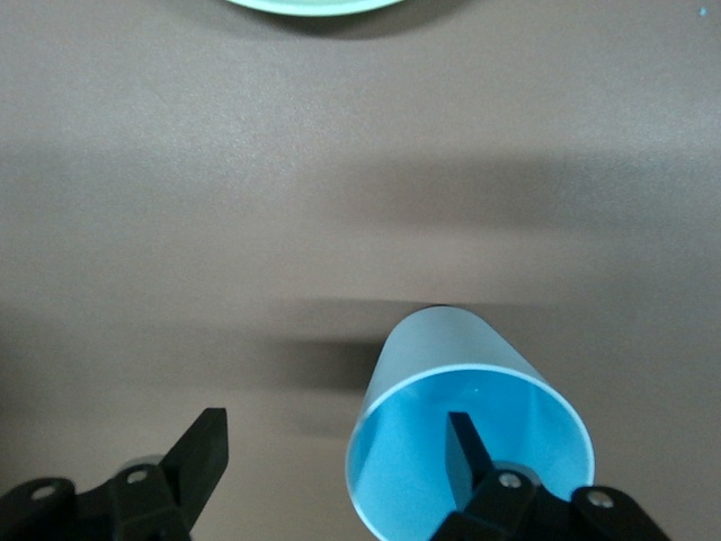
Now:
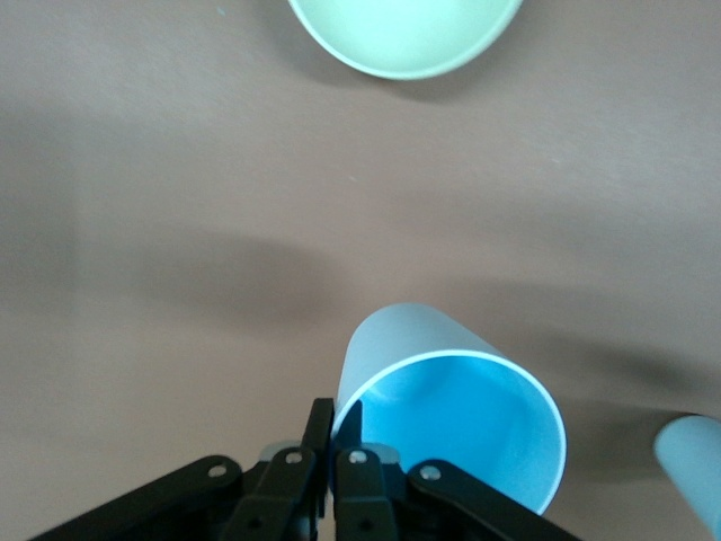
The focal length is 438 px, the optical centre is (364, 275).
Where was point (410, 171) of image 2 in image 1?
out of view
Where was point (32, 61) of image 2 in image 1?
[388, 142]
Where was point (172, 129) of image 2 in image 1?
[597, 210]
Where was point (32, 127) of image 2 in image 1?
[379, 238]
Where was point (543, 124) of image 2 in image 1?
out of view
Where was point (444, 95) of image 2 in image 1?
out of view
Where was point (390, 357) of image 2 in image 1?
moved
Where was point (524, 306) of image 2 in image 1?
out of view
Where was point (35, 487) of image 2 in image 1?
out of view
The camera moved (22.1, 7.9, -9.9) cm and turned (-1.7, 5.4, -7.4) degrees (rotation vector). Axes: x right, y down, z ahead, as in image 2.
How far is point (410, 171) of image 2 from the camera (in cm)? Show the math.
In image 1: out of view, so can't triangulate
Depth by eye: about 30.9 cm
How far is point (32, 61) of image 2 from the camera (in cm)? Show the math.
In image 1: (388, 142)
Lens distortion: small
Corrected for the turn = (388, 142) rotated by (1.7, -5.4, 7.4) degrees = (365, 130)
Parallax in x = 365 - 32 = 333 px
Pixels from centre = 365 - 364 = 1 px
Depth = (focal length * move right - pixels from centre * move ahead) / parallax = (438 * 22.1 - 1 * (-9.9)) / 333 = (9679.8 - (-9.9)) / 333 = 9689.7 / 333 = 29.1 cm
